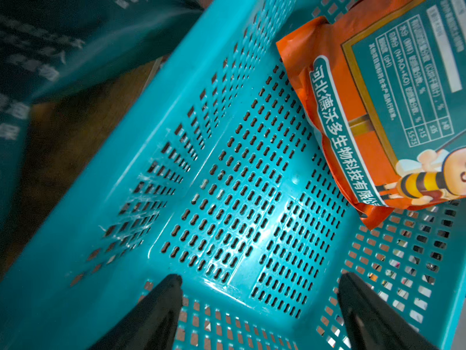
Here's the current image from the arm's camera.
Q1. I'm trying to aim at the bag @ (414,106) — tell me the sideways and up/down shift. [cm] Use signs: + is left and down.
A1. [-10.5, -6.6]

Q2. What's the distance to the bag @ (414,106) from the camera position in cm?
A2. 13.0

